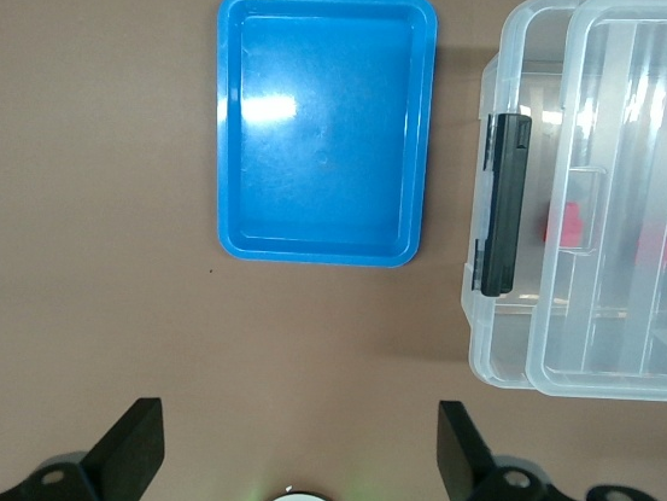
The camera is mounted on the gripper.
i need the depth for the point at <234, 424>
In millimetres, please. Roughly 702 mm.
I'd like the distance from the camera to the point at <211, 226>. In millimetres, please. Roughly 638 mm.
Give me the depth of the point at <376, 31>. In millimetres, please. Roughly 579 mm.
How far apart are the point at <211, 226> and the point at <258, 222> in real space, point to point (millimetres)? Roughly 65 mm.
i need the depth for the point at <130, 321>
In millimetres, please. Roughly 671 mm.
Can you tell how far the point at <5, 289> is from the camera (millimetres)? Roughly 664 mm.
